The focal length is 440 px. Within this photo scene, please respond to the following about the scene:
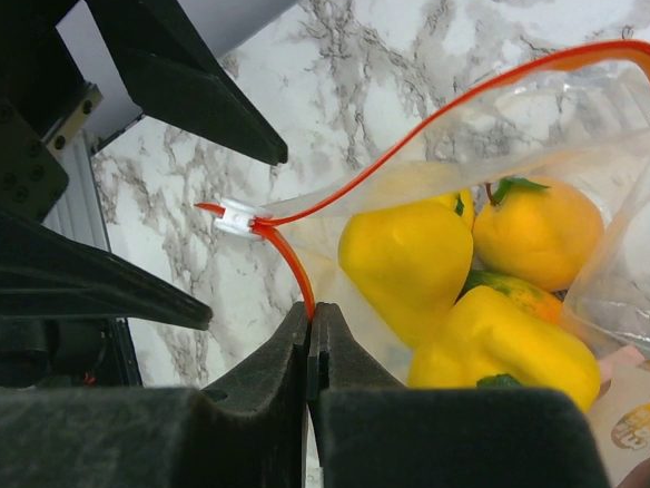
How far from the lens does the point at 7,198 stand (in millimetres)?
155

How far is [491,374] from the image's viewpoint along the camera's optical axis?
0.204m

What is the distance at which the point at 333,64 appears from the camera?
1.506 ft

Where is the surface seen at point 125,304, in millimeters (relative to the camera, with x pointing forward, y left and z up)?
(142, 65, -20)

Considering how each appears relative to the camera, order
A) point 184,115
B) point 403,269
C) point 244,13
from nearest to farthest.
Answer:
point 184,115 < point 403,269 < point 244,13

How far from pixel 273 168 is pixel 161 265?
0.164 metres

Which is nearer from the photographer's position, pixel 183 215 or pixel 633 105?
pixel 633 105

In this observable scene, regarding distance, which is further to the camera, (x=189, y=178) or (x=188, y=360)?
(x=189, y=178)

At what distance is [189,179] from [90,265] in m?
0.386

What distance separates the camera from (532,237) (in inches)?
10.39

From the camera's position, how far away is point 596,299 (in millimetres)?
306

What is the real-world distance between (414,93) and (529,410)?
1.367 feet

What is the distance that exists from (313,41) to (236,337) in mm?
321

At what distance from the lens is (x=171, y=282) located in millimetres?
473

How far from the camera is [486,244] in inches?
11.19

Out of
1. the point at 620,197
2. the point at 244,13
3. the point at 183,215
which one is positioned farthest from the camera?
the point at 244,13

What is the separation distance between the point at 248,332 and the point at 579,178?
31.5cm

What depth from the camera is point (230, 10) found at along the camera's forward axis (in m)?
0.520

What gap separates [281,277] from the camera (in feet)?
1.380

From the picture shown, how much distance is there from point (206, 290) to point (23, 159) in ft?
1.003

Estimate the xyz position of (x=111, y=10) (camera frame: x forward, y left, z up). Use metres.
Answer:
(0.152, 0.073, 0.080)

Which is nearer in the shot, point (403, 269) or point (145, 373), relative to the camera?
point (403, 269)

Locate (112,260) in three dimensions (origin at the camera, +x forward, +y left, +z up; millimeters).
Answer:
(134, 65, -5)
